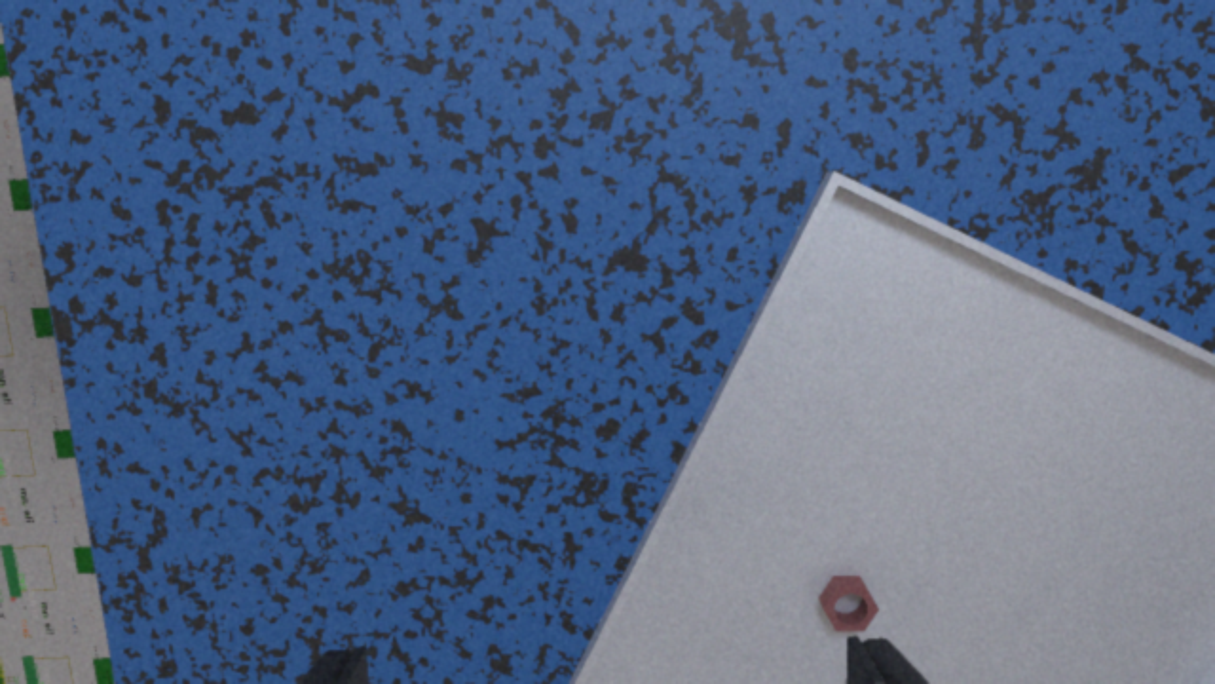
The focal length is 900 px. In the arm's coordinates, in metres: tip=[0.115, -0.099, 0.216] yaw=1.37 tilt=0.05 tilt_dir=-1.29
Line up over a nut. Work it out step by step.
Nut: pixel (855, 616)
Spot straight below the gripper: (620, 471)
Offset right in the picture ≈ 0.078 m
Offset up in the picture ≈ -0.049 m
Picture right, in the arm's axes = (cos(yaw), sin(yaw)) = (cos(1.37), sin(1.37)) = (0.199, 0.980)
Picture up, in the arm's axes = (-sin(yaw), cos(yaw)) = (-0.980, 0.199)
Move = offset right * picture right + offset up * picture up = 0.078 * (0.199, 0.980) + (-0.049) * (-0.980, 0.199) = (0.064, 0.067) m
Target = tip + move = (0.115, -0.099) + (0.064, 0.067) = (0.179, -0.032) m
Length of the move = sqrt(0.064^2 + 0.067^2) = 0.093 m
Lined up to begin with (within 0.02 m)? 0.093 >= 0.02, so no
